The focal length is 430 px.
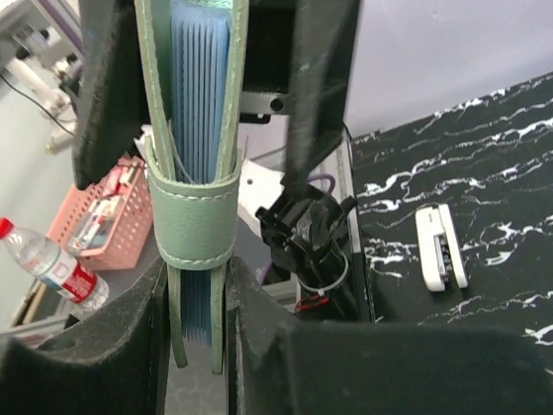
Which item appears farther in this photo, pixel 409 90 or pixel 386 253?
pixel 409 90

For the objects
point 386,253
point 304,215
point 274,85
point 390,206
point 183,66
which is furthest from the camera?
point 390,206

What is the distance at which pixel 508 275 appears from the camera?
463 millimetres

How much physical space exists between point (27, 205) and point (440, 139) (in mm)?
2469

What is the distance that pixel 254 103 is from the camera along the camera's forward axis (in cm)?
20.2

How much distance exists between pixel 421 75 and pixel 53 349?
28.24 inches

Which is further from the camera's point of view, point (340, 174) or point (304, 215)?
point (340, 174)

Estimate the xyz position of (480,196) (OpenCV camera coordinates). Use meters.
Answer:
(0.240, -0.013, 0.543)

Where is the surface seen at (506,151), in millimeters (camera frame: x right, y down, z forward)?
(284, -70, 572)

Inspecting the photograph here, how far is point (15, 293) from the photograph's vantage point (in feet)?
7.096

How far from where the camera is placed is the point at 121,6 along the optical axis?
142 millimetres

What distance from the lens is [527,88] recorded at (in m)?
0.631

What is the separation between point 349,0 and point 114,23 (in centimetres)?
7.8

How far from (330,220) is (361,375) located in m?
0.440

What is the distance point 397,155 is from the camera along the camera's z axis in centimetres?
65.4

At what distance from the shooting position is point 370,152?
0.686m

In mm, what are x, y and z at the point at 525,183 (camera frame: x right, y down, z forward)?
(283, -27, 529)

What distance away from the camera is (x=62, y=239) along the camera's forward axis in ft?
2.721

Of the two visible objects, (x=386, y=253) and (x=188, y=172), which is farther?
(x=386, y=253)

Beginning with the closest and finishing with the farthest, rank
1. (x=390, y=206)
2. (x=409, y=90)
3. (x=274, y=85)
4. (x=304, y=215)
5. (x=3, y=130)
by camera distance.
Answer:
(x=274, y=85)
(x=304, y=215)
(x=390, y=206)
(x=409, y=90)
(x=3, y=130)

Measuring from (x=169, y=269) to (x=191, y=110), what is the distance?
0.154 feet

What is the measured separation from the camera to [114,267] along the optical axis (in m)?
0.764

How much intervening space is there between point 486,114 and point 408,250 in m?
0.242
